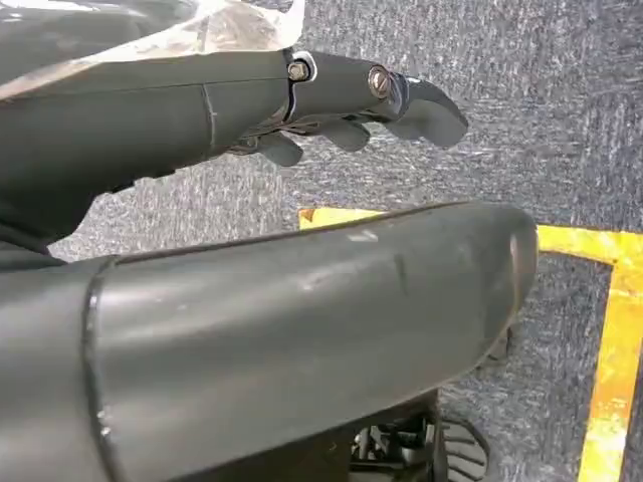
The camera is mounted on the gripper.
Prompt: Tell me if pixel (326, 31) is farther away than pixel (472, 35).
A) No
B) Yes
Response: B) Yes

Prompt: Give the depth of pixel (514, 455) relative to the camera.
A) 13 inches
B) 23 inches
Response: B) 23 inches

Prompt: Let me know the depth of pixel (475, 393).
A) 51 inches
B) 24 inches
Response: B) 24 inches

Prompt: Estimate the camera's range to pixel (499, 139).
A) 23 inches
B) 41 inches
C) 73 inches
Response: A) 23 inches

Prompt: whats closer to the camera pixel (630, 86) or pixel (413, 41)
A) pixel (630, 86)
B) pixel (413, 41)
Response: A) pixel (630, 86)

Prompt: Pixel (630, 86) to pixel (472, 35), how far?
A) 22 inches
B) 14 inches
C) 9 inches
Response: C) 9 inches

